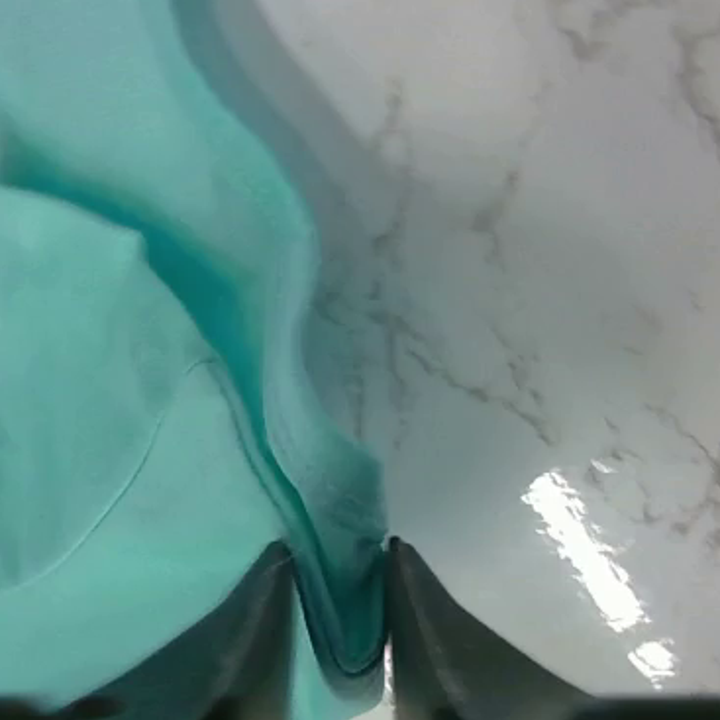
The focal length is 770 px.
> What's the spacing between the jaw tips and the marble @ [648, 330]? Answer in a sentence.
The marble @ [648, 330] is 8.6 centimetres away.
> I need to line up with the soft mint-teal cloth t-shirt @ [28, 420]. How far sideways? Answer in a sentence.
I'd say 10.7 centimetres left.
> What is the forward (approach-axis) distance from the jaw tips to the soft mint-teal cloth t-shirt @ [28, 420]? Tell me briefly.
About 9.7 centimetres along the axis.
